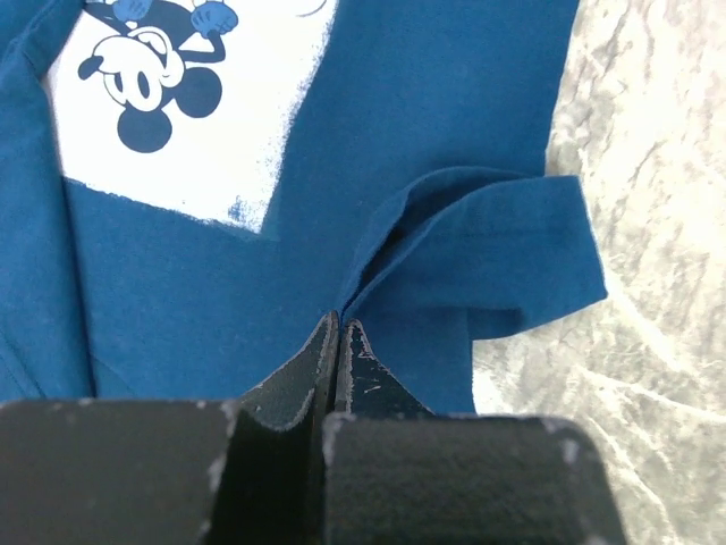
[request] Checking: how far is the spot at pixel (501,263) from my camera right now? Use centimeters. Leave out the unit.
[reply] 21.4
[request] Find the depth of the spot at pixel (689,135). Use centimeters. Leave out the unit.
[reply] 21.9
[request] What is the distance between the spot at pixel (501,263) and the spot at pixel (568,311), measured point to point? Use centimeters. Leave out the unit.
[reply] 4.1
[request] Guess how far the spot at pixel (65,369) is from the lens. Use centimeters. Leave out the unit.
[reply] 21.7
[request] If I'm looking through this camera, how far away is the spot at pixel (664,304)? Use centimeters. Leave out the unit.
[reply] 22.0
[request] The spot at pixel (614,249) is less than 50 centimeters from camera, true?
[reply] Yes.
